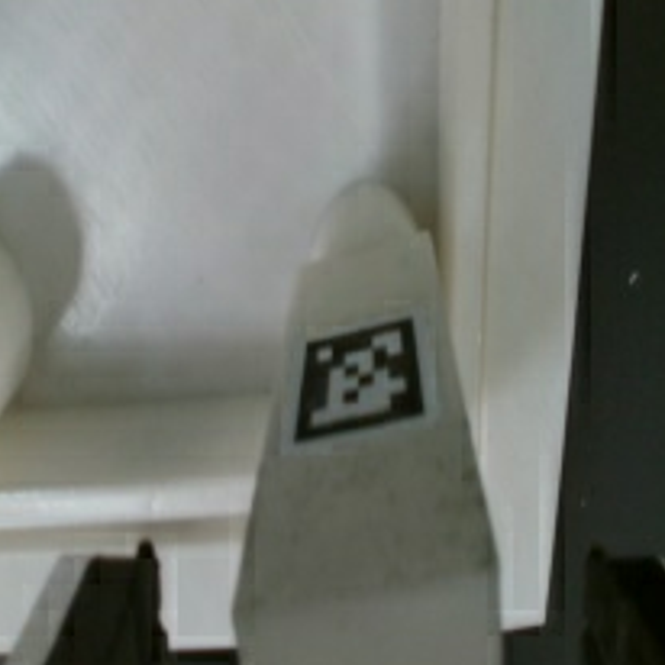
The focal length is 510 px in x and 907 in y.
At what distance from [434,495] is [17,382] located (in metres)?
0.131

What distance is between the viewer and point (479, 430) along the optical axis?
12.3 centimetres

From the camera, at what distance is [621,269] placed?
5.60 inches

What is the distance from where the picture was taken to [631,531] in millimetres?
163

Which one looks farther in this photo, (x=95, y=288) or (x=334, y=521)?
(x=95, y=288)

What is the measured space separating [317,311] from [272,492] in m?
0.034

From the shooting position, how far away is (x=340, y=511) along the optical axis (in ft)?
0.216

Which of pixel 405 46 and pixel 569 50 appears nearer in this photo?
pixel 569 50

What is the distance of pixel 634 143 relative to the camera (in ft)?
0.439

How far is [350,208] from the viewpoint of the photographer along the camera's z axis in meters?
0.130

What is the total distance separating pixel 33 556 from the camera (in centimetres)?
13.6

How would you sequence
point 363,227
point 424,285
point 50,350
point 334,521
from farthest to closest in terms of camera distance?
point 50,350, point 363,227, point 424,285, point 334,521

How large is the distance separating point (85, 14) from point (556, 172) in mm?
113

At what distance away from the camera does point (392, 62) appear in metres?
0.127

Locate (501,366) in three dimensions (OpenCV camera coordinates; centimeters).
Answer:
(3.9, 0.4, 11.8)

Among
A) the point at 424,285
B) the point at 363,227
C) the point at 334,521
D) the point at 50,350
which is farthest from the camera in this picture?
the point at 50,350

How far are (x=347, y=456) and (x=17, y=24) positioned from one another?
11.2 cm

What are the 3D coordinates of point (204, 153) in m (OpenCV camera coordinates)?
(-0.034, -0.027, 0.134)

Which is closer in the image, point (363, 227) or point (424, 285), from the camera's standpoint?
point (424, 285)

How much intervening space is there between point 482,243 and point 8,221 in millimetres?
126

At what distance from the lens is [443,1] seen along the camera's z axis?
120mm

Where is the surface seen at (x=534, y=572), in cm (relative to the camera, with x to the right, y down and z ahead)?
(5.2, 3.5, 13.3)
